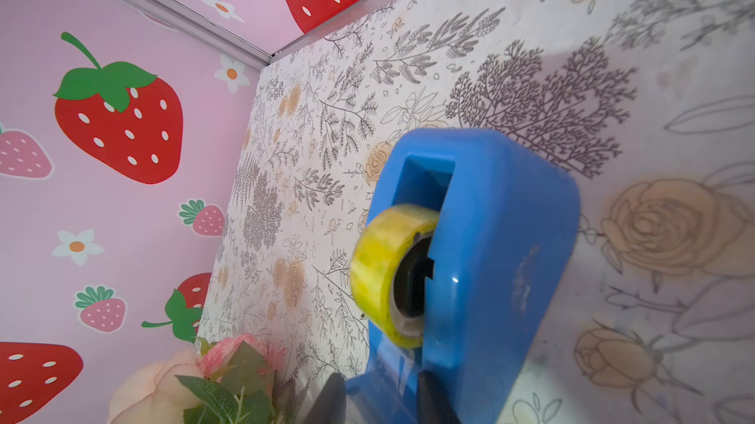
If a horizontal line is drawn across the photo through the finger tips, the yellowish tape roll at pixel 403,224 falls above it.
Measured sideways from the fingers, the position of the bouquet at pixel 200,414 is 13.2 centimetres left.
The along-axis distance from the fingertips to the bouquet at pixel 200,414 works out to 6.3 centimetres.
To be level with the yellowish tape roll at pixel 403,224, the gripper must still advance 1.5 centimetres.
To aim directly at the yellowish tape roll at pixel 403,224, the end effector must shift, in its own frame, up.
